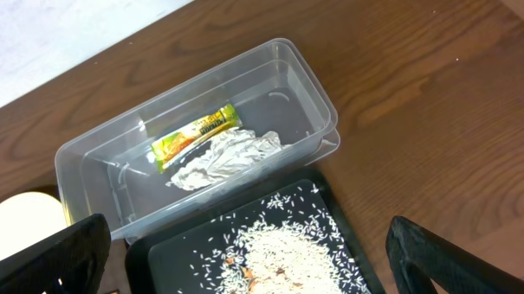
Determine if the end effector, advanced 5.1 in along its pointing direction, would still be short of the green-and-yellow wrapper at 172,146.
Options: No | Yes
Yes
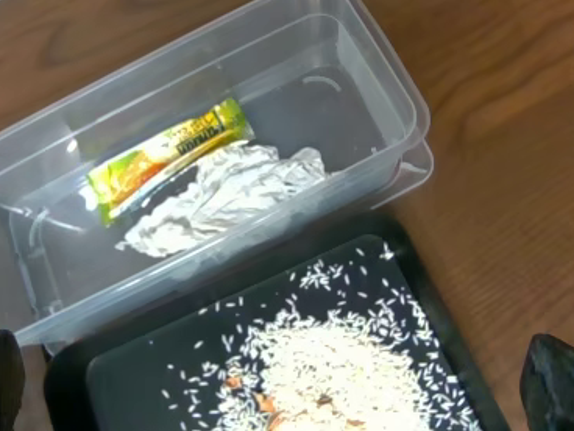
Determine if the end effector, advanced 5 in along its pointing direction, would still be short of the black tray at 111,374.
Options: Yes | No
Yes
